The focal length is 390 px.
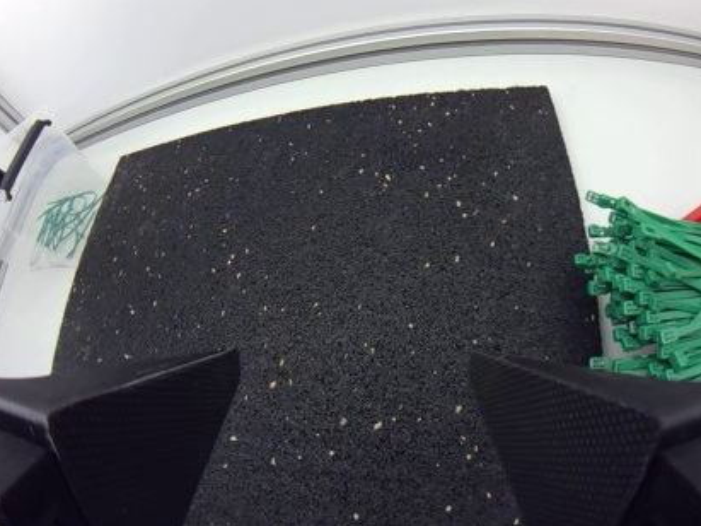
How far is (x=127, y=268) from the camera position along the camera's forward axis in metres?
0.409

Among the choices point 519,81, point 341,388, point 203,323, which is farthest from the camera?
point 519,81

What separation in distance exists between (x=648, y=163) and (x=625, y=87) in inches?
4.57

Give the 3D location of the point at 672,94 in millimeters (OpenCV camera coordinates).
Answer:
(384, -201, 310)

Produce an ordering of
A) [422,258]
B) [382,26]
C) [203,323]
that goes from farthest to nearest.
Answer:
[382,26], [203,323], [422,258]

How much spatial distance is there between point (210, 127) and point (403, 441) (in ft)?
1.509

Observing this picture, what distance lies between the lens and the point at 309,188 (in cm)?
37.3

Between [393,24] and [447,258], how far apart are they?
12.77 inches

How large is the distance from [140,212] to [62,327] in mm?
193

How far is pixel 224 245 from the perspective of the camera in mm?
375

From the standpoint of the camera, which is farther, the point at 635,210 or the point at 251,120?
the point at 251,120

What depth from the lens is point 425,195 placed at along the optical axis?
0.332 m

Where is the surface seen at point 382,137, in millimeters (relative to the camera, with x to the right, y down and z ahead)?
(32, -126, 375)

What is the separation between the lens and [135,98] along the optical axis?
0.552 metres

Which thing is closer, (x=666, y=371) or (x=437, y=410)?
(x=666, y=371)

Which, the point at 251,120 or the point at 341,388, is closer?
the point at 341,388

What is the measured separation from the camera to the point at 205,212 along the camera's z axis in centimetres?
40.3

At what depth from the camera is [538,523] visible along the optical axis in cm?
6.4

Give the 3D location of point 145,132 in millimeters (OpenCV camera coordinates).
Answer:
(-339, -214, 553)

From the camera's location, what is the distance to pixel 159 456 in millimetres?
65

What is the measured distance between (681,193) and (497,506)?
0.323m

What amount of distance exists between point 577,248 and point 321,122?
0.292 m

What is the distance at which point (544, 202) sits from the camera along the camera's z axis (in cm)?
29.6
